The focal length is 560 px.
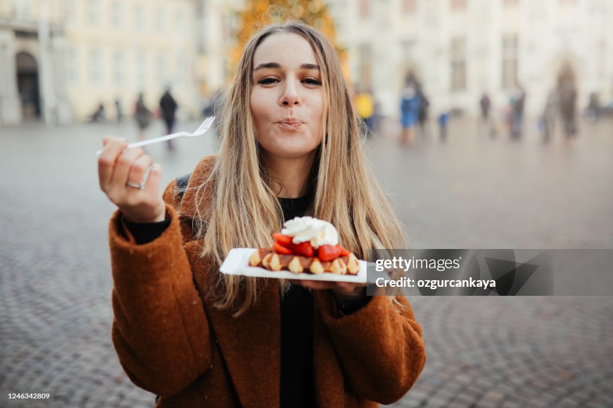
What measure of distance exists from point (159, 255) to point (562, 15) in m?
37.5

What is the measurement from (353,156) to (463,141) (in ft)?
62.9

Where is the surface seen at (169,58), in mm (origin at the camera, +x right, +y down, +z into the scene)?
(-9951, -10604, 40593)

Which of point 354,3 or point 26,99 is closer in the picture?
point 26,99

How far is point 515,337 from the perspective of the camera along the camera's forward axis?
3930mm

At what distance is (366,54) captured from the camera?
40094mm

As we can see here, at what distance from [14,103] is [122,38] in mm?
10856

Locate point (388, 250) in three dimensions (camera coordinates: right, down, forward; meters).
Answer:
(0.25, 0.14, 1.69)

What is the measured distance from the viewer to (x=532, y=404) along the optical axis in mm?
3094

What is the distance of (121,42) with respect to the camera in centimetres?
3725

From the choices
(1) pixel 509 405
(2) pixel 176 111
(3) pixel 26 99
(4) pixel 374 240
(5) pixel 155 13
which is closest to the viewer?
(4) pixel 374 240

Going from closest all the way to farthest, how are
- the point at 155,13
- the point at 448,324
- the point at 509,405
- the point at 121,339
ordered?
the point at 121,339, the point at 509,405, the point at 448,324, the point at 155,13

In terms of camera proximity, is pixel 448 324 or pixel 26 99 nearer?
pixel 448 324

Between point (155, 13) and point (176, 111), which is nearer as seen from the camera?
point (176, 111)

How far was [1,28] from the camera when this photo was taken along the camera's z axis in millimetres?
27515

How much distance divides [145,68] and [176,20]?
15.7 ft

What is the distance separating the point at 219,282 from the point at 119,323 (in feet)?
0.88

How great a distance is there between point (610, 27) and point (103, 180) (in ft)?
121

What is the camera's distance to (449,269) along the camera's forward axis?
5.04ft

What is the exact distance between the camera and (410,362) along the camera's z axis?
1563 millimetres

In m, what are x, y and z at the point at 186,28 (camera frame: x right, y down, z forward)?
(-9.00, -13.13, 41.66)

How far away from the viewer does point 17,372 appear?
133 inches

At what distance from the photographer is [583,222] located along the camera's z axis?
6.86 metres
